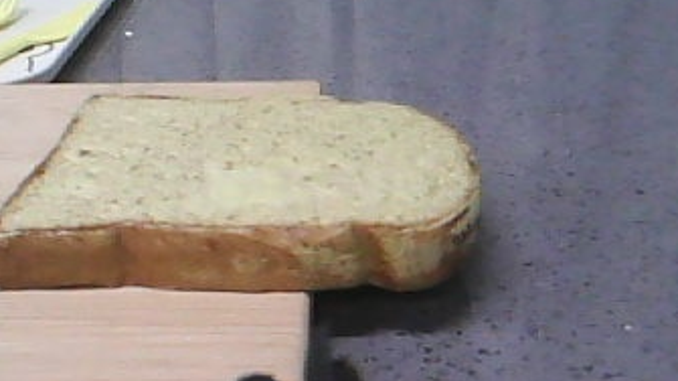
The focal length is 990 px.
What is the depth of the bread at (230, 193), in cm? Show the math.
Physical size ≈ 13.8 cm
Opposite edges: (17, 192), (479, 196)
Apparent size = √((479 - 17)² + (196 - 192)²) = 462 px
Depth = focal length · physical size / apparent size = 990 · 13.8 / 462 = 29.6 cm
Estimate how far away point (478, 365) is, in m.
0.274
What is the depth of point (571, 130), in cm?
42.6
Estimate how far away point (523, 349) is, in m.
0.280
